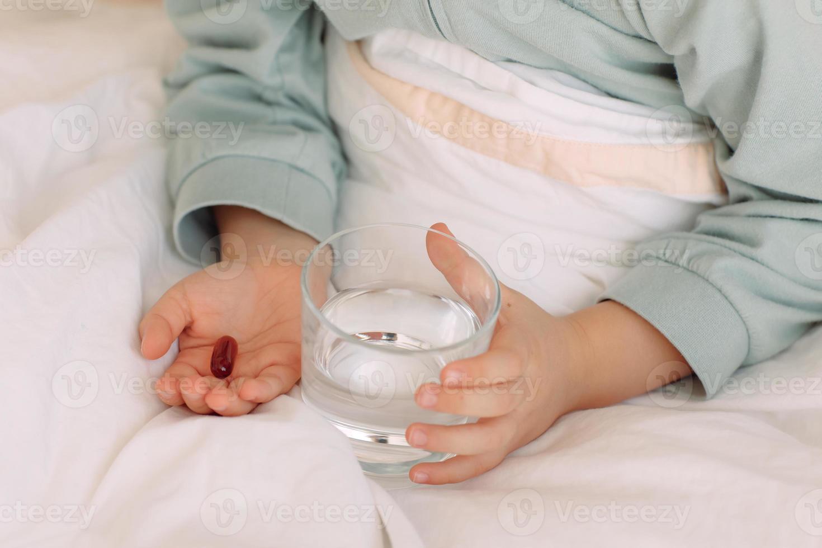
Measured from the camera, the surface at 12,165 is 0.530 metres away.
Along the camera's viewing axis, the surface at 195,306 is 0.492 metres out.
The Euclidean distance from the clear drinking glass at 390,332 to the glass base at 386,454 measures 0.054 metres.
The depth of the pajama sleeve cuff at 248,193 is 0.542 metres.
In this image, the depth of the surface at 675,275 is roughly 0.509 metres.
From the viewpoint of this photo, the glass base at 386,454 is 0.439 metres away.
